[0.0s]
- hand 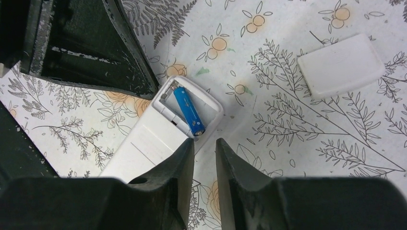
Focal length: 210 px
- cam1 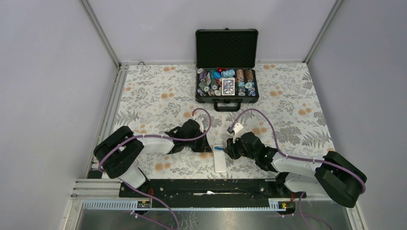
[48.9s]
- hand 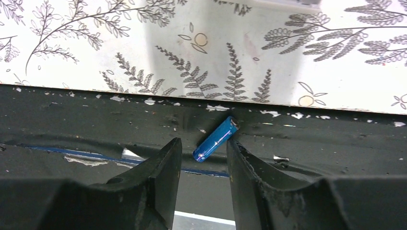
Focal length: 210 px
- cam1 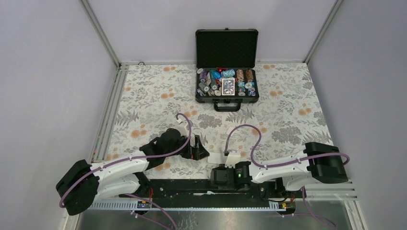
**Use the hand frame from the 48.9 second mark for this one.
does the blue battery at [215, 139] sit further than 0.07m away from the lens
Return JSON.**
{"value": true}

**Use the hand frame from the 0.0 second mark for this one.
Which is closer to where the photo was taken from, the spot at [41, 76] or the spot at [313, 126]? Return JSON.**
{"value": "spot at [41, 76]"}

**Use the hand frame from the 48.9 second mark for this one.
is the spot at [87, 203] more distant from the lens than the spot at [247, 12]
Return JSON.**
{"value": false}

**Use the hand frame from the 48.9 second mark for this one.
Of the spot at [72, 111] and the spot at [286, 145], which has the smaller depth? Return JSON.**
{"value": "spot at [286, 145]"}

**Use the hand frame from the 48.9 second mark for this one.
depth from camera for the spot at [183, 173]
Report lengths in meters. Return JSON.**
{"value_m": 0.177}

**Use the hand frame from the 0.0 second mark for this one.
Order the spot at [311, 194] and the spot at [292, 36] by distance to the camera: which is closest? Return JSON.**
{"value": "spot at [311, 194]"}

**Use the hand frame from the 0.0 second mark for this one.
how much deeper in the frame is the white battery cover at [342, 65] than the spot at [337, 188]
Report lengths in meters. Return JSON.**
{"value_m": 0.114}

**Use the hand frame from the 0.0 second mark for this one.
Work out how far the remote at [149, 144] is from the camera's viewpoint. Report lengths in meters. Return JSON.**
{"value_m": 0.164}

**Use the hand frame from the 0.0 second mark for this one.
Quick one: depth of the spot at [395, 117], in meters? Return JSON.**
{"value_m": 0.141}

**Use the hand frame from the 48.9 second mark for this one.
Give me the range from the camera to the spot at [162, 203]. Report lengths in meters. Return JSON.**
{"value_m": 0.083}

